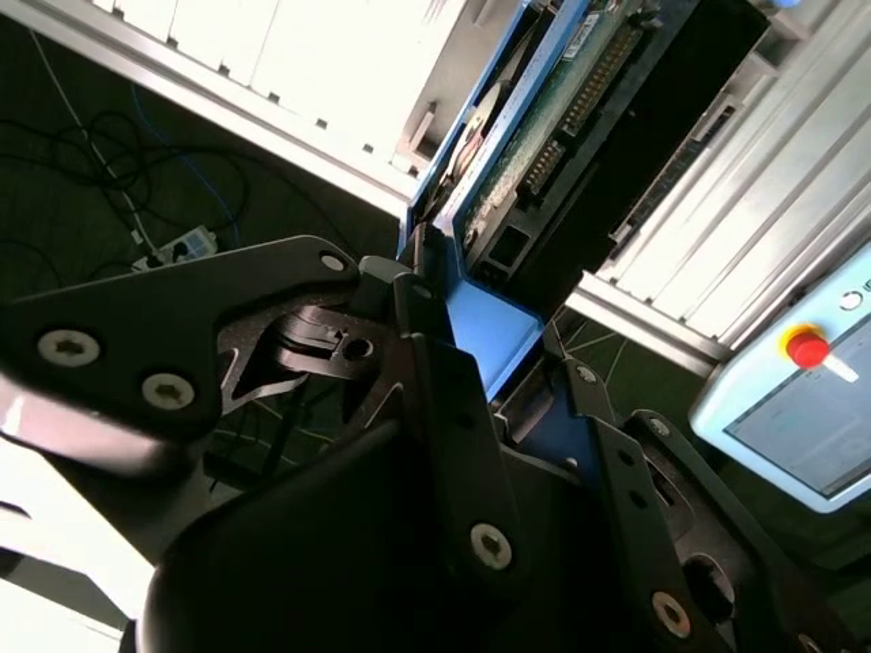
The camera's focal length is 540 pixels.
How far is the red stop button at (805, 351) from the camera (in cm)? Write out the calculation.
True span ~ 2.8 cm
Edges: (795, 362), (821, 336)
Span in pixels = sqrt((821 - 795)**2 + (362 - 336)**2) = 37 px
Distance from the camera = focal length * true span / span in pixels = 540 * 2.8 / 37 = 40.9 cm
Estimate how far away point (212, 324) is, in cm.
8.1
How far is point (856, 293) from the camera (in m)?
0.436
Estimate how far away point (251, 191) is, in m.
1.310
